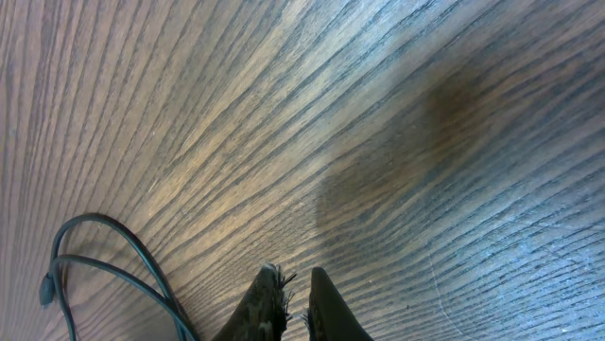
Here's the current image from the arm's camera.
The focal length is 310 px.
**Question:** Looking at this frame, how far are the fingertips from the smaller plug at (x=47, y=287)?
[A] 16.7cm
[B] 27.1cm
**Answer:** B

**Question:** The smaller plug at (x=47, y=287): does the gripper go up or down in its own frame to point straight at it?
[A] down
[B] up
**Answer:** A

